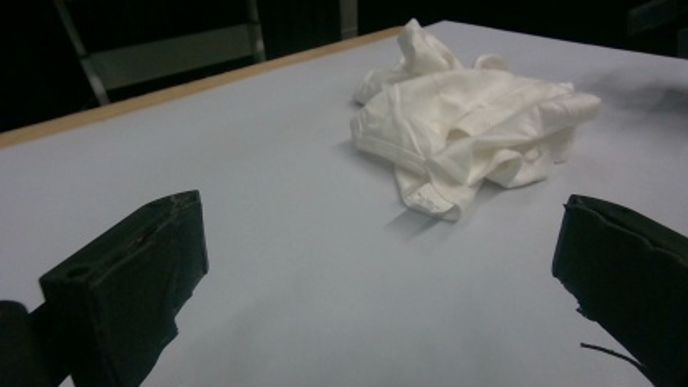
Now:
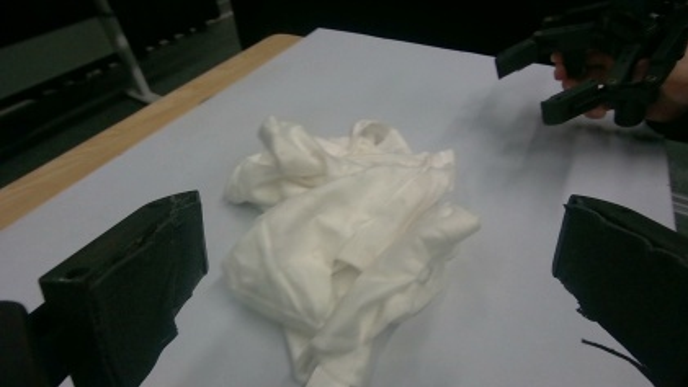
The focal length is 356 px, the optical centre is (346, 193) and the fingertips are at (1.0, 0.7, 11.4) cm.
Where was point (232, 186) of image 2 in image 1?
[364, 86]
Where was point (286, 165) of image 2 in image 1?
[420, 57]
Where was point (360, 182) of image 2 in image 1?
[484, 75]
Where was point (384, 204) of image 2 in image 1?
[503, 97]
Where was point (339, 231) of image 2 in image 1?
[459, 106]
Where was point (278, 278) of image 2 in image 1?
[403, 123]
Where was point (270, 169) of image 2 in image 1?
[400, 71]
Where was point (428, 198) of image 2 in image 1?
[546, 98]
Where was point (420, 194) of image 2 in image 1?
[538, 94]
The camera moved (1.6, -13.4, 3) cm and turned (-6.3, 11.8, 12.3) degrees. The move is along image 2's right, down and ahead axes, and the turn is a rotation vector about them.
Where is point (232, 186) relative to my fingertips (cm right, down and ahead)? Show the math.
In image 1: (364, 86)
Lens distortion: small
With the camera's turn undone = (364, 86) rotated by (6.3, -11.8, -12.3) degrees = (261, 46)
Parallax in y = 46 - 186 = -140 px
Pixels from centre = 46 - 193 = -147 px
Depth = (focal length * move down - pixels from centre * move ahead) / parallax = (356 * (-13.4) - (-147) * 3) / (-140) = (-4770.4 - (-441)) / (-140) = -4329.4 / (-140) = 30.9 cm
Right of the camera = (x - centre x) * depth / focal length = (232 - 346) * 30.9 / 356 = -9.9 cm
Down from the camera = (y - centre y) * depth / focal length = (186 - 193) * 30.9 / 356 = -0.6 cm
From the fingertips = (right, down, depth) - fingertips = (-9.9, -0.6, 30.9) - (1.0, 0.7, 11.4) = (-10.9, -1.3, 19.5) cm
Would the fingertips close on that exact spot? no
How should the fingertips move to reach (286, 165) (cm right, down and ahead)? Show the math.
In image 1: (420, 57)
Lens distortion: small
With the camera's turn undone = (420, 57) rotated by (6.3, -11.8, -12.3) degrees = (312, 7)
Parallax in y = 7 - 165 = -158 px
Pixels from centre = 7 - 193 = -186 px
Depth = (focal length * move down - pixels from centre * move ahead) / parallax = (356 * (-13.4) - (-186) * 3) / (-158) = (-4770.4 - (-558)) / (-158) = -4212.4 / (-158) = 26.7 cm
Right of the camera = (x - centre x) * depth / focal length = (286 - 346) * 26.7 / 356 = -4.5 cm
Down from the camera = (y - centre y) * depth / focal length = (165 - 193) * 26.7 / 356 = -2.1 cm
From the fingertips = (right, down, depth) - fingertips = (-4.5, -2.1, 26.7) - (1.0, 0.7, 11.4) = (-5.5, -2.8, 15.3) cm
Would the fingertips close on that exact spot? no
